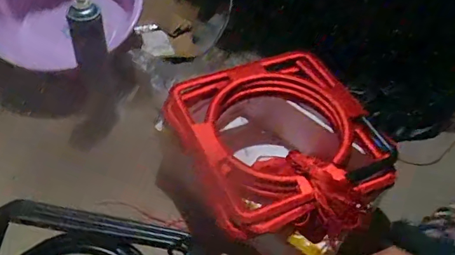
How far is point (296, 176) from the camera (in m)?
0.812
